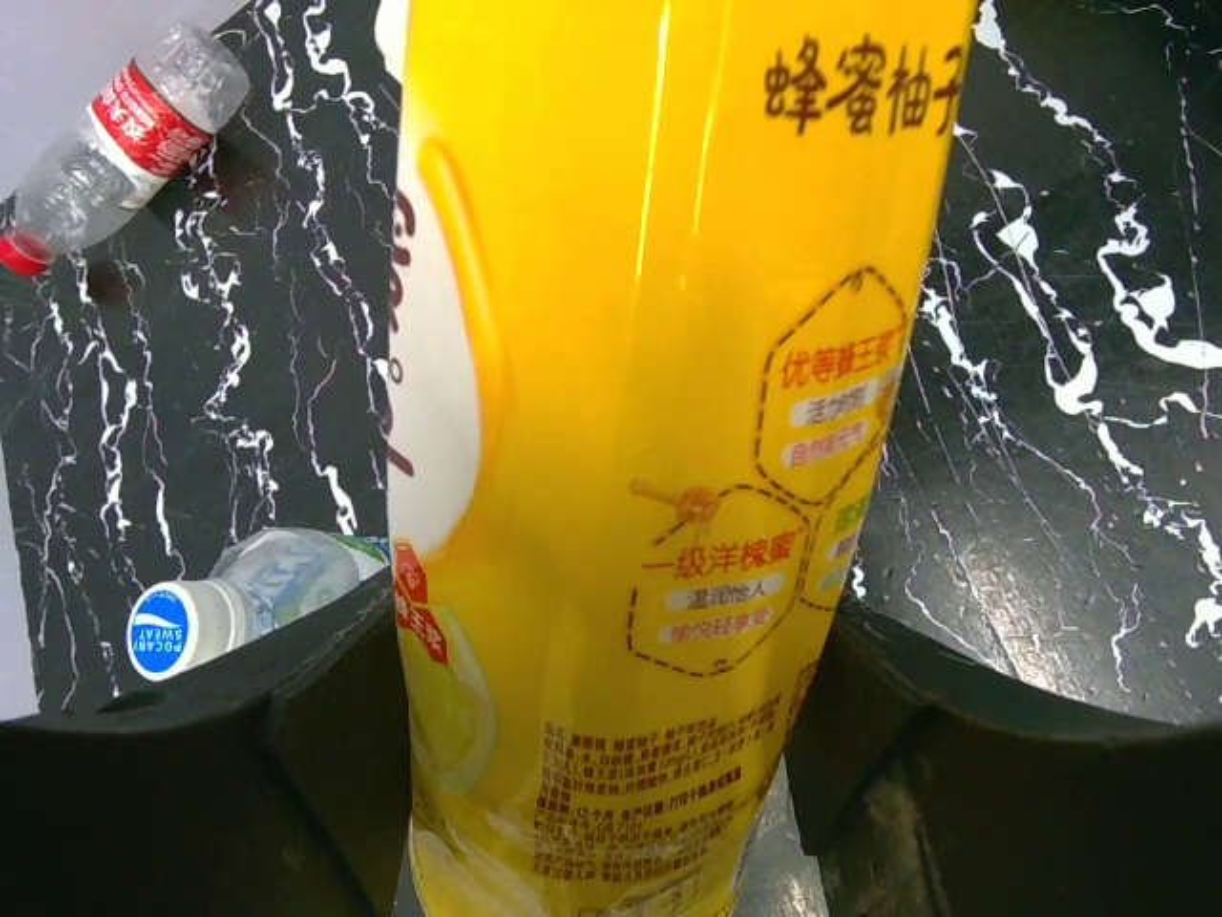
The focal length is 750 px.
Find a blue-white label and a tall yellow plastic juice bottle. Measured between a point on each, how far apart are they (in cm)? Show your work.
Blue-white label: at (159, 621), depth: about 22.2 cm
Tall yellow plastic juice bottle: at (663, 220), depth: about 6.0 cm
Gap in the image plane: about 15.6 cm
Depth gap = 22.2 - 6.0 = 16.2 cm
Straight-line distance = sqrt(gap in the image plane^2 + depth gap^2) = sqrt(15.6^2 + 16.2^2) = 22.5 cm
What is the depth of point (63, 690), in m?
0.514
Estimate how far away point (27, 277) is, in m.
0.602
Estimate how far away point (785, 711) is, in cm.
9.5
